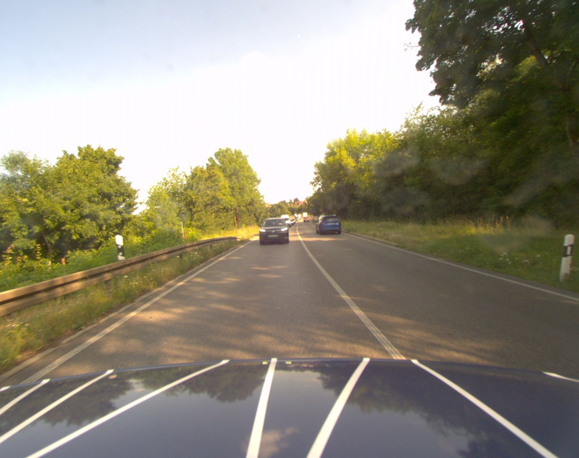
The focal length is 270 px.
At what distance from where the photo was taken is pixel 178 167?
36.0 meters

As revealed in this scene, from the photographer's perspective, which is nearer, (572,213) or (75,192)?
(75,192)

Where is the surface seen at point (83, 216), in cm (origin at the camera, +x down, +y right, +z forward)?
(-74, -1236, 1557)

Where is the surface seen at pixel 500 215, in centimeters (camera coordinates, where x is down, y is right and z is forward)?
(-101, 1558, 2118)

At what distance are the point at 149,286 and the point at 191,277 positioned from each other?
71.7 inches

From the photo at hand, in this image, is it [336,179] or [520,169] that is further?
[336,179]

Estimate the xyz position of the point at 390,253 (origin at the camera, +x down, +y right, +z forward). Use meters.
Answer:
(1.05, 4.31, 12.08)

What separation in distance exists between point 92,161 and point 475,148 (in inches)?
1146

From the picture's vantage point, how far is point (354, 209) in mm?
55218

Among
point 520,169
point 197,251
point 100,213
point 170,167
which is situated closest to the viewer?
point 197,251

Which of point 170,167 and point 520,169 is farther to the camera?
point 170,167

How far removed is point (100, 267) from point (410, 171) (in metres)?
27.5

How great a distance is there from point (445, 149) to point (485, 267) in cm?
1967

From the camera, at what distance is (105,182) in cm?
1814

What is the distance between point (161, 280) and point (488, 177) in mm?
27494

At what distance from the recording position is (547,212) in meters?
18.2

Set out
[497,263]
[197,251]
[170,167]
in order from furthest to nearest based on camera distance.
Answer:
1. [170,167]
2. [197,251]
3. [497,263]

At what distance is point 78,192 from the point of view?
1444 centimetres

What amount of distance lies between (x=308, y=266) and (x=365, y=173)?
1364 inches

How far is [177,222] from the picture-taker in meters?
30.3

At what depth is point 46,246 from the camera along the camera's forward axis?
14.6 m

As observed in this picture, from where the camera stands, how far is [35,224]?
13283 mm

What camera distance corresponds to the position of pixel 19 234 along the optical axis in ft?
42.0
